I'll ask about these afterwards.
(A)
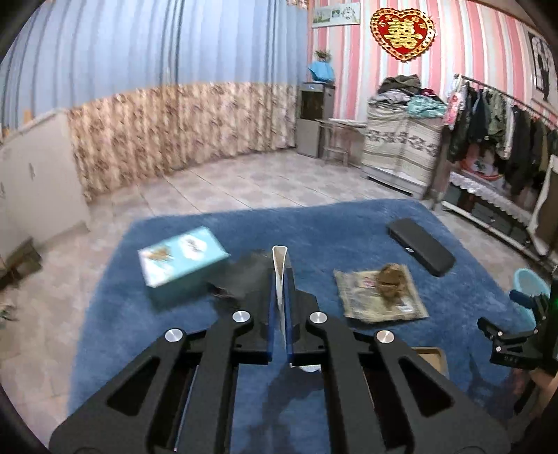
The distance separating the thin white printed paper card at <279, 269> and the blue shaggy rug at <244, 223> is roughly 27.9cm.
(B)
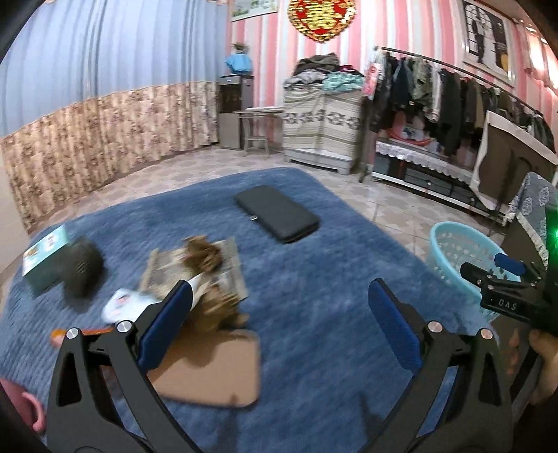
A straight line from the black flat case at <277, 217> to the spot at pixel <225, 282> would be 14.0cm long.
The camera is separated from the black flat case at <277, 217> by 33.9cm.
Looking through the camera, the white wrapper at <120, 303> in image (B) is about 18.5cm away.
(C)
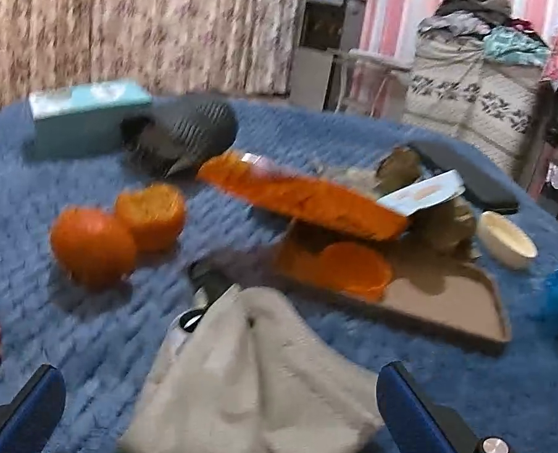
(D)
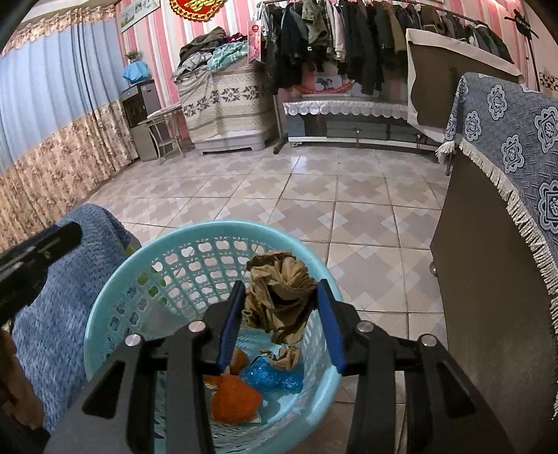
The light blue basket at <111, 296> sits 18.3cm from the camera.
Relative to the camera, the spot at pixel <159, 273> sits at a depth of 24.5cm.
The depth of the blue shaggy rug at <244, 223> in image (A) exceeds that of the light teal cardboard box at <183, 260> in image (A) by 13.9cm.
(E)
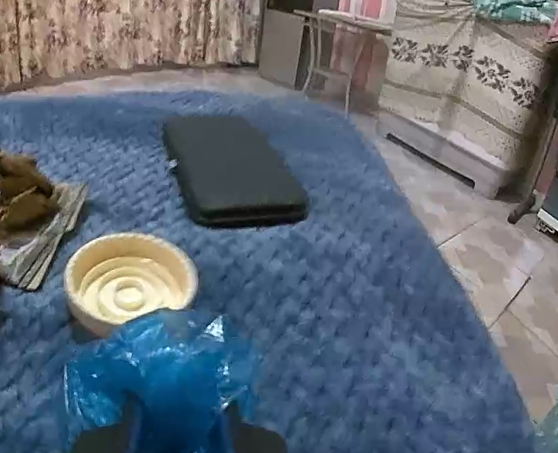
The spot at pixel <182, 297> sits 19.2cm from the camera.
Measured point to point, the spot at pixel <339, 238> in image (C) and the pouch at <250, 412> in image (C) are 14.3cm apart.
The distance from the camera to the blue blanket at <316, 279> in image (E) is 23.7cm.
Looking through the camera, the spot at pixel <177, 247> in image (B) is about 28.7cm away.
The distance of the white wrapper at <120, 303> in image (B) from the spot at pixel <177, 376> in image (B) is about 11.2cm.
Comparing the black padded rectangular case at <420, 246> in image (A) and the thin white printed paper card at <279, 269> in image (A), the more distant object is the black padded rectangular case.
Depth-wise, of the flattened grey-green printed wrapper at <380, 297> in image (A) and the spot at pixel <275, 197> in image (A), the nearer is the flattened grey-green printed wrapper at <380, 297> in image (A).
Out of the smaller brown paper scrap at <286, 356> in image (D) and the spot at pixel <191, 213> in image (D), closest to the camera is the smaller brown paper scrap at <286, 356> in image (D).
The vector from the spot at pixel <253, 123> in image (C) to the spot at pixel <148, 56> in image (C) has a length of 228.4cm.
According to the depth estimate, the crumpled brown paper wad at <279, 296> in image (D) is 11.8cm from the camera.
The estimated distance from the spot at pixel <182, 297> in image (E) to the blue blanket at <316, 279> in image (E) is 7.9cm.
